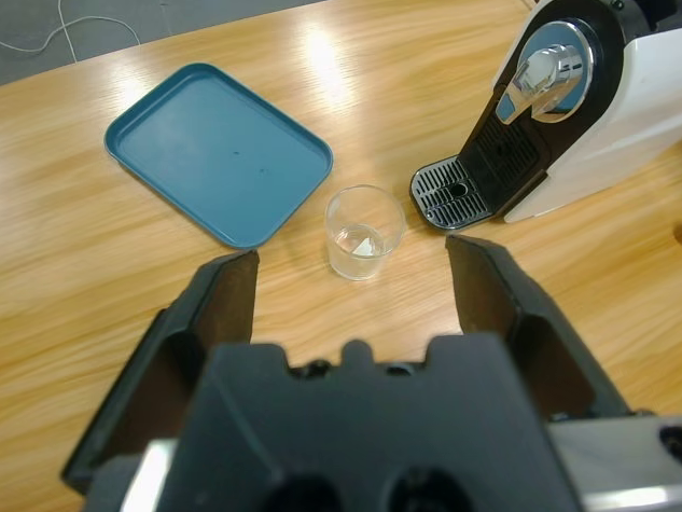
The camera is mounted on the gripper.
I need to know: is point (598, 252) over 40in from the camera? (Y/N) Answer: N
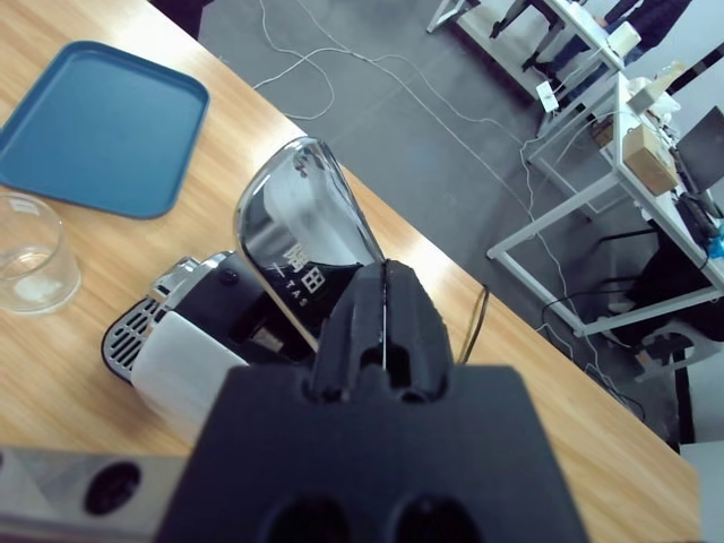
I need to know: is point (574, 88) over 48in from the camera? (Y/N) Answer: Y
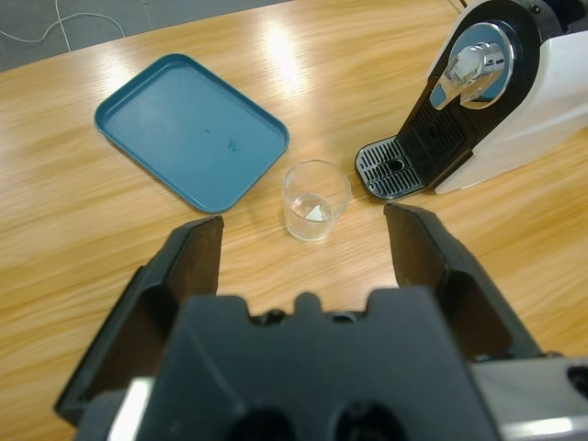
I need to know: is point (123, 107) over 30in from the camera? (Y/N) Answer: N
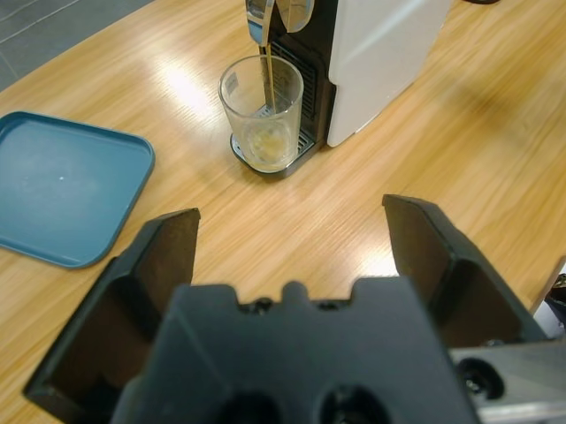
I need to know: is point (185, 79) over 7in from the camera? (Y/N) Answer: Y
